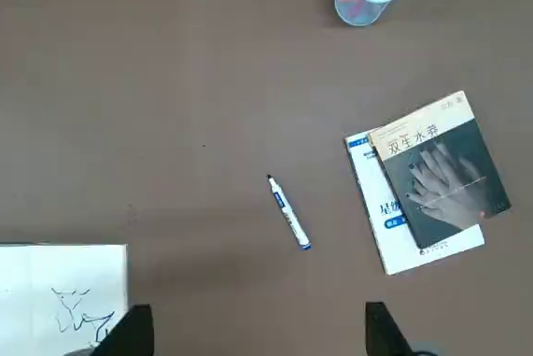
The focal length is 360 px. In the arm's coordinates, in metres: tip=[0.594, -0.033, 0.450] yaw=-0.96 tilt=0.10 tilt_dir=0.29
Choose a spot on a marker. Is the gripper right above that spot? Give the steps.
Marker: pixel (282, 200)
Where the gripper would land: (269, 206)
Gap right in the picture ≈ 0.020 m
Gap up in the picture ≈ 0.010 m
Picture right, in the arm's axes = (cos(yaw), sin(yaw)) = (cos(-0.96), sin(-0.96)) = (0.574, -0.819)
Picture up, in the arm's axes = (-sin(yaw), cos(yaw)) = (0.819, 0.574)
Move = gap right * picture right + gap up * picture up = 0.020 * (0.574, -0.819) + 0.010 * (0.819, 0.574) = (0.020, -0.011) m
Goal = tip + move = (0.594, -0.033) + (0.020, -0.011) = (0.614, -0.044) m
Length of the move = sqrt(0.020^2 + (-0.011)^2) = 0.023 m
Lined up (within 0.02 m)? 0.023 >= 0.02, so no
